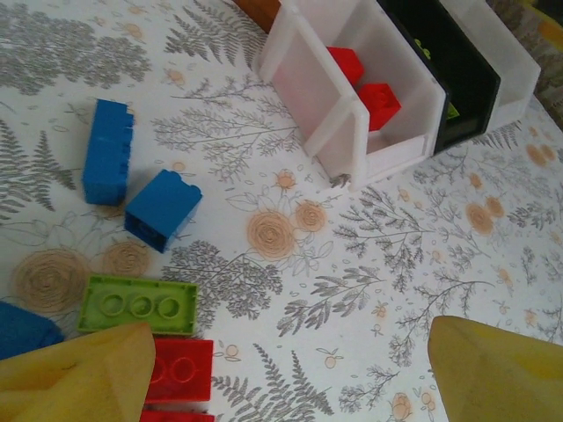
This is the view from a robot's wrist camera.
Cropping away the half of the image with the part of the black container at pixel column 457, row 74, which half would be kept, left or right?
left

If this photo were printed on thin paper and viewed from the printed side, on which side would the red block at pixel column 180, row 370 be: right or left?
left

